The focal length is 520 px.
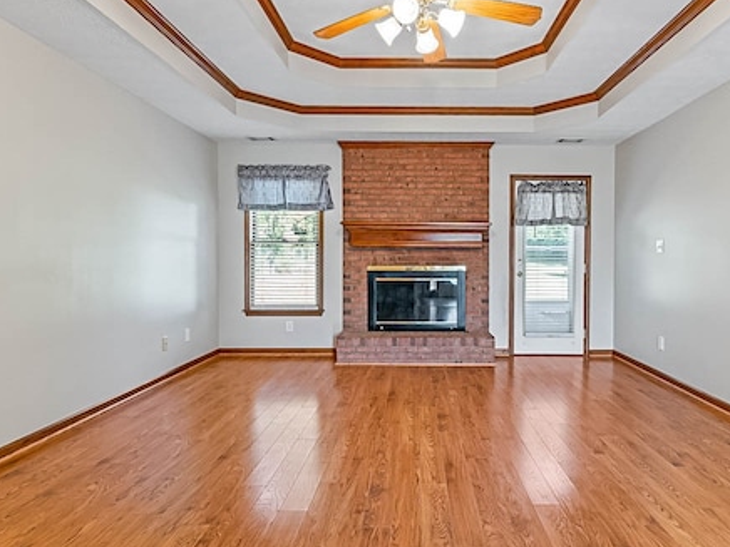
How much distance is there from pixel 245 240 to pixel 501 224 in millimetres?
2881

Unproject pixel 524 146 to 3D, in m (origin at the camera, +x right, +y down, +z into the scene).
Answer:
(1.80, -1.43, 5.65)

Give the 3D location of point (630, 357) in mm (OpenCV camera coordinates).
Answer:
(2783, 876, 5194)

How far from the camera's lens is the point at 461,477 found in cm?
257

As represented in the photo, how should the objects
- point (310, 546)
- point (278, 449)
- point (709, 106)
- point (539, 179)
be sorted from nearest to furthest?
point (310, 546) < point (278, 449) < point (709, 106) < point (539, 179)

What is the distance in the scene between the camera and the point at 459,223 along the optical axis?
5626 millimetres

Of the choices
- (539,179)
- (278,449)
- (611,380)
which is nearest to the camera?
(278,449)

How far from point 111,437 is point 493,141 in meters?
4.36

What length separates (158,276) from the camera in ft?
15.5

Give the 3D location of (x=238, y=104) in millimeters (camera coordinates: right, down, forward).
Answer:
(-1103, -1509, 4775)

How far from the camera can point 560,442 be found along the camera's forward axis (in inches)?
119

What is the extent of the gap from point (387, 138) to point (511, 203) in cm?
156

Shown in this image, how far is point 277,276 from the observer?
19.7 ft

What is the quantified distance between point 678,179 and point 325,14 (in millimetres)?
3149

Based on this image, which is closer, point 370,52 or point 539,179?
point 370,52

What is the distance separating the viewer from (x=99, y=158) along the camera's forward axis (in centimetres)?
389

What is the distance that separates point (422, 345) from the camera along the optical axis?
5444 millimetres

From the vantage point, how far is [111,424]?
367cm

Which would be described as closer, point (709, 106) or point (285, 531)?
point (285, 531)

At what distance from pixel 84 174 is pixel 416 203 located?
3.19 m

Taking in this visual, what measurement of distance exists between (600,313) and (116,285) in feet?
15.6

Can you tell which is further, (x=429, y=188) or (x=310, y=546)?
(x=429, y=188)

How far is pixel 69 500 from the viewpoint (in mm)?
2533
